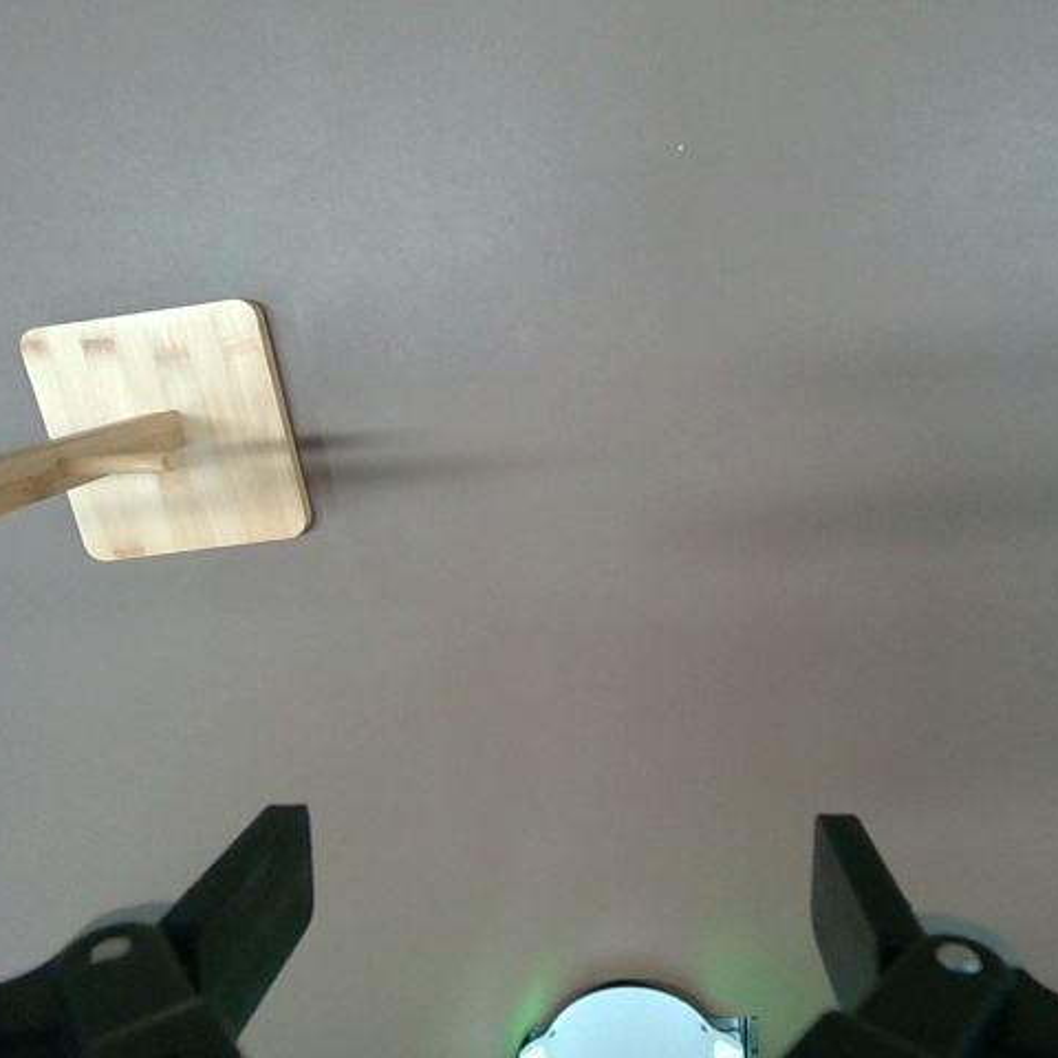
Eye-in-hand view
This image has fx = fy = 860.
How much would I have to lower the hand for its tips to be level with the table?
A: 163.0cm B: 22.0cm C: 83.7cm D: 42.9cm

D: 42.9cm

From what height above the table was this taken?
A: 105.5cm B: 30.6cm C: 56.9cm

C: 56.9cm

